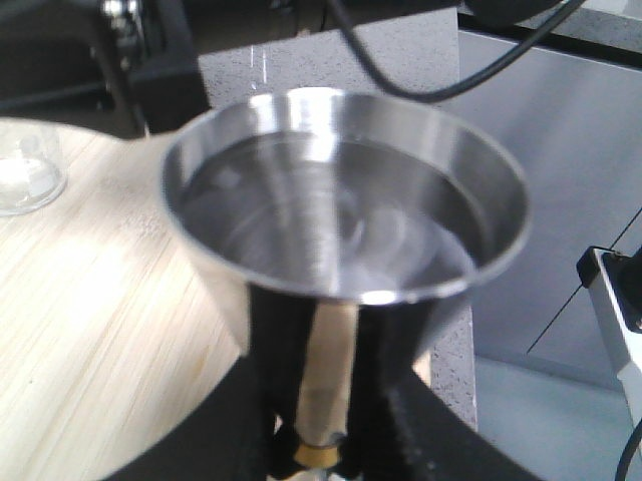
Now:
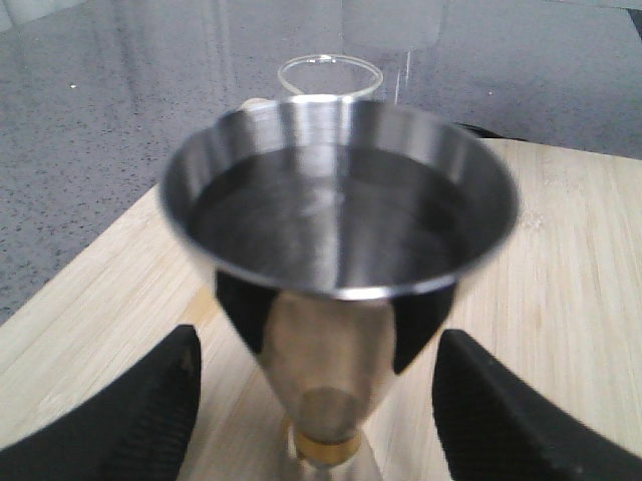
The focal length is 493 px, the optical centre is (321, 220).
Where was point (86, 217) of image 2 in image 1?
out of view
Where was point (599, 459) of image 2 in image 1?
on the gripper
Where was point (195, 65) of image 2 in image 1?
out of view
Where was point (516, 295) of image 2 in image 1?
[188, 334]
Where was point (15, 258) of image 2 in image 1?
out of view
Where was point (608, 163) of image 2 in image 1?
hidden
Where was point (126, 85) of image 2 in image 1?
out of view
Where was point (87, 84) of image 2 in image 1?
out of view
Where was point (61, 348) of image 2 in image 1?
out of view
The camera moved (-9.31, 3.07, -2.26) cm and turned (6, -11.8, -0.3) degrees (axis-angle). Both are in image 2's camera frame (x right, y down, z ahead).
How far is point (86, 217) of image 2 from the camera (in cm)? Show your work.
In image 1: out of view, so can't triangulate
Estimated depth ≈ 27.0 cm
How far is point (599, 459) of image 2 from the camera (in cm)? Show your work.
In image 1: it moves with the camera, so can't triangulate
Estimated depth ≈ 6.9 cm
